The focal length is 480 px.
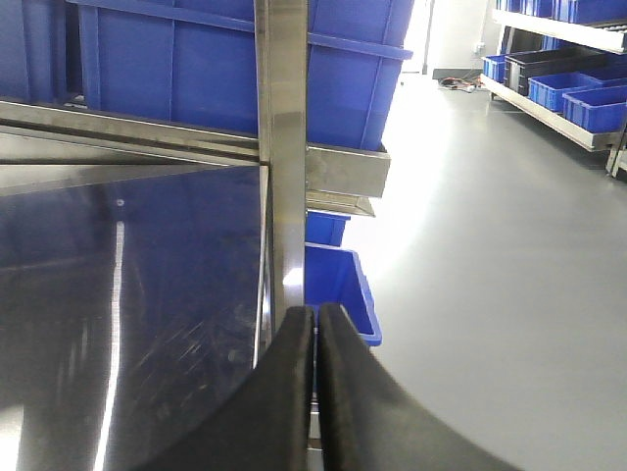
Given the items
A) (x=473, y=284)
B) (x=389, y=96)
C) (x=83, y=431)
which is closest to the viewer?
(x=83, y=431)

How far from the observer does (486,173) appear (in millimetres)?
2908

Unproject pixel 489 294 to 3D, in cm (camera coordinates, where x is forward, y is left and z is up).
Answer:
(178.9, -64.3, -27.5)

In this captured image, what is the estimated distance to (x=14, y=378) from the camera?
0.301 metres

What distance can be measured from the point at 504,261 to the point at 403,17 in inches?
60.53

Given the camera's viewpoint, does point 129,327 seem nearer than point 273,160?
Yes

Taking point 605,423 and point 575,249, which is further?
point 575,249

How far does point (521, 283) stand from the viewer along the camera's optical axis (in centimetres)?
186.6

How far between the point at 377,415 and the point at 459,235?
7.344 ft

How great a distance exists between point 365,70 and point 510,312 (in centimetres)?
127.8

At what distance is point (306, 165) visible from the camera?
0.678 meters

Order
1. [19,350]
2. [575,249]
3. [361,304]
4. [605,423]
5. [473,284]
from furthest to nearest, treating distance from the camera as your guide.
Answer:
[575,249] → [473,284] → [605,423] → [361,304] → [19,350]

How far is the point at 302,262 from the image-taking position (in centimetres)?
74.0

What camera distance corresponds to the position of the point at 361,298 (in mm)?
1145

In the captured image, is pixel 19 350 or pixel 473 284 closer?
pixel 19 350

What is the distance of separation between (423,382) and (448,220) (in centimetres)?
110.5

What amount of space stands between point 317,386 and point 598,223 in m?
2.597

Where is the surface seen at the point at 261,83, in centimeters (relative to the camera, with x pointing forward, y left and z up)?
(62.2, 6.7, 17.4)

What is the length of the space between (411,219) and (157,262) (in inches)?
79.36

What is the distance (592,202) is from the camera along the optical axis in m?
2.542

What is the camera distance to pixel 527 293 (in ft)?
5.902

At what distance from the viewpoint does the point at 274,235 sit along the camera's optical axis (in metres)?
0.717

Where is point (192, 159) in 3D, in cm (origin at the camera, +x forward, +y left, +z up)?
(68.4, 17.1, 8.5)
